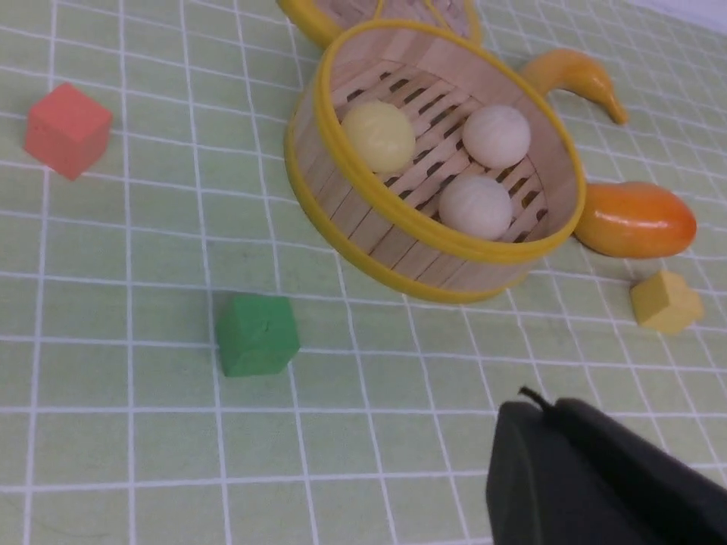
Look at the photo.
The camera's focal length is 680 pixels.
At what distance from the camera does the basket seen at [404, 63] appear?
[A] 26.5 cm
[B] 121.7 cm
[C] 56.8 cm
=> C
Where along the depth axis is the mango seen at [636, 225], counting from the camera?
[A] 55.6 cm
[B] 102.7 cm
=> A
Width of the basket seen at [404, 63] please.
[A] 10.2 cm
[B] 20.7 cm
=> B
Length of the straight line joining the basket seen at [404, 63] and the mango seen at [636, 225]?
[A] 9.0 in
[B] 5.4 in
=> A
